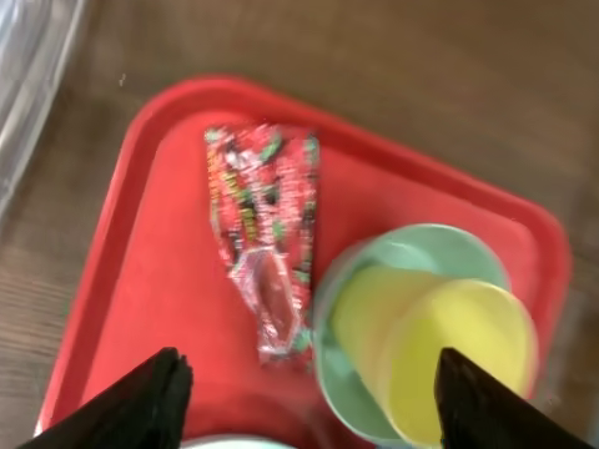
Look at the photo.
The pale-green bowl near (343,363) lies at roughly 0.213 meters from the camera.
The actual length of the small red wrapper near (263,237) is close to 0.131 meters.
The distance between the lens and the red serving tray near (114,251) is 0.199 meters.
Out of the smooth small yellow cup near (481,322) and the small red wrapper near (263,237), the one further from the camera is the small red wrapper.
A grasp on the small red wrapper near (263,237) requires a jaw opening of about 0.051 meters.
